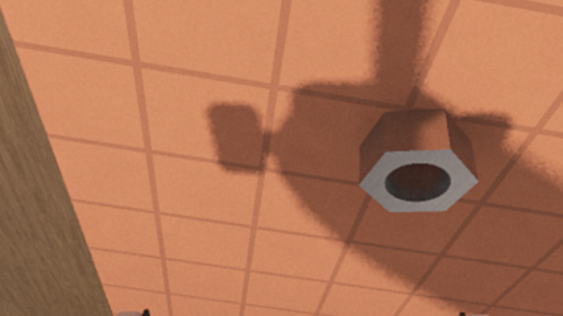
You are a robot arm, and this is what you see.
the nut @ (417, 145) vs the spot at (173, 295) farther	The spot at (173, 295)
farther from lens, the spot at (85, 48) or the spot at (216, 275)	The spot at (216, 275)
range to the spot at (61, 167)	24 centimeters
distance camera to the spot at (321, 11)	16 centimeters
